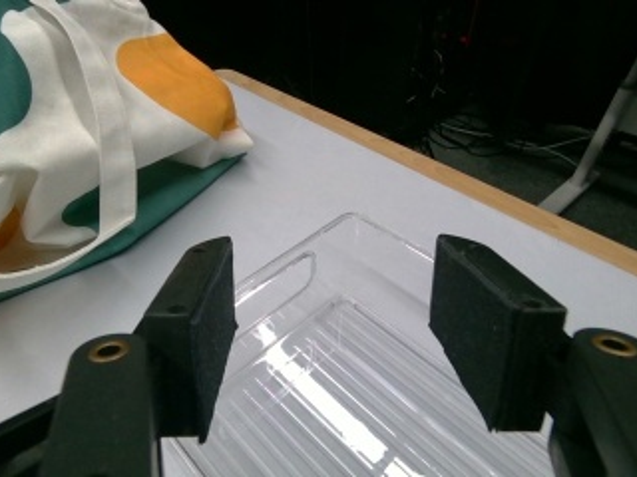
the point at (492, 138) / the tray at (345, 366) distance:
180.2 centimeters
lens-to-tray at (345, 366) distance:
28.0 centimeters
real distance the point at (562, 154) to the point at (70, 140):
193.0 centimeters
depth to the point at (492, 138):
185.4 centimeters
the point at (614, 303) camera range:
33.2 centimeters
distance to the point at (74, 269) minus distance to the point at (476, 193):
-11.5 centimeters
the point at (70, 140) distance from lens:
26.4 centimeters
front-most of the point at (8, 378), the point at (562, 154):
the point at (8, 378)
